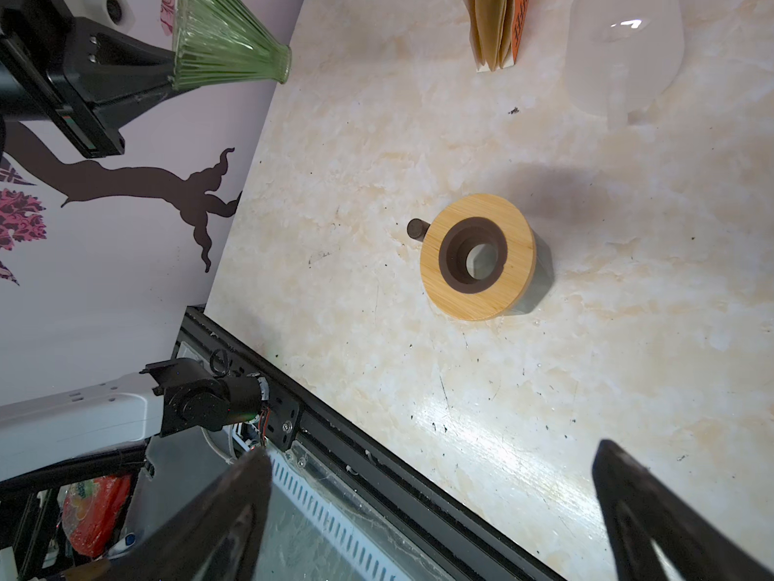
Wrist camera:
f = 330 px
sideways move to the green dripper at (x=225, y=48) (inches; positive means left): 6.4
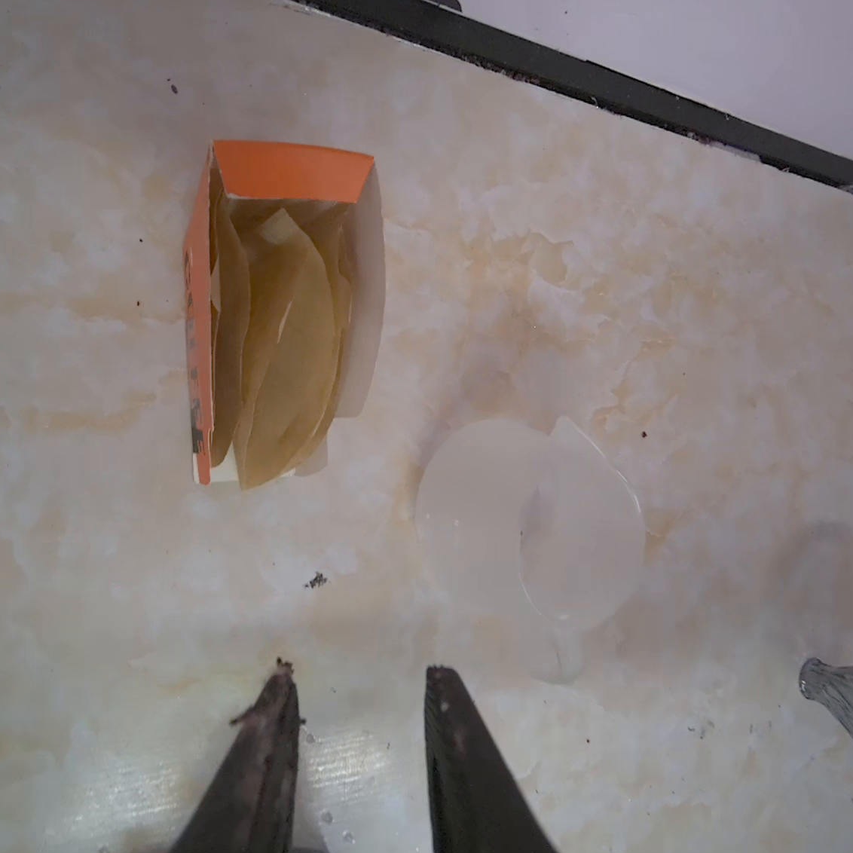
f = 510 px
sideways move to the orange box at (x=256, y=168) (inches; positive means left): 1.1
